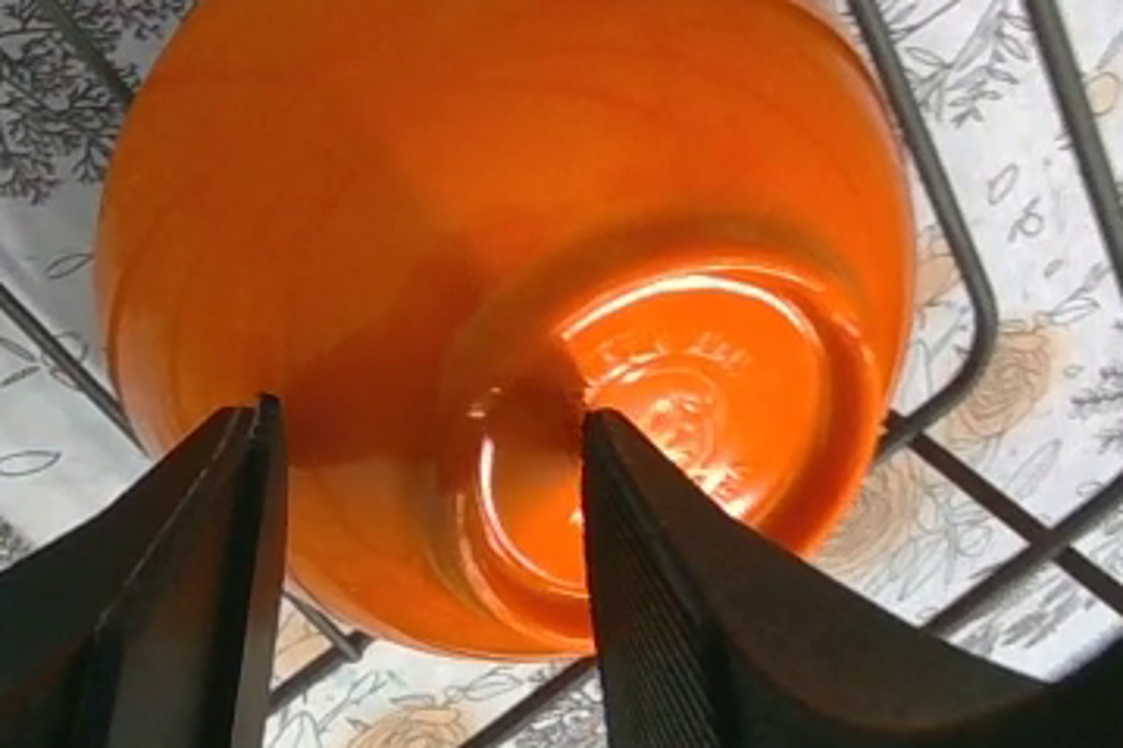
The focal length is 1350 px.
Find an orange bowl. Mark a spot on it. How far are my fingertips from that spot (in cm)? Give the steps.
Where the fingertips would meet: at (424, 422), depth ≈ 14.9 cm
Orange bowl: at (508, 189), depth ≈ 14.3 cm
Forward = object depth - fingertip depth = 14.3 - 14.9 = -0.6 cm
Right of the fingertips ≈ 0.9 cm
Down from the fingertips ≈ -2.5 cm
Total distance = √(forward² + right² + down²) = √((-0.6)² + 0.9² + (-2.5)²) = 2.7 cm
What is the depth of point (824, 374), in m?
0.159
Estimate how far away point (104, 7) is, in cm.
19.2
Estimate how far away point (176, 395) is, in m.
0.165
